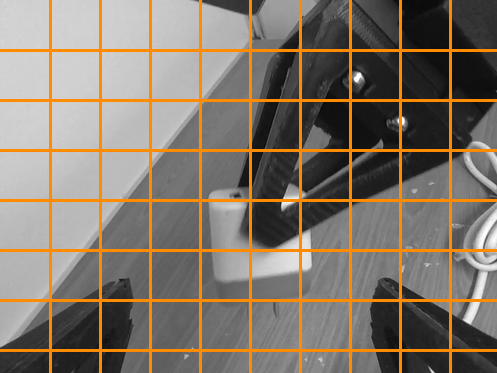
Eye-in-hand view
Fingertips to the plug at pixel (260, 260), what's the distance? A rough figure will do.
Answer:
Distance is 3 cm.
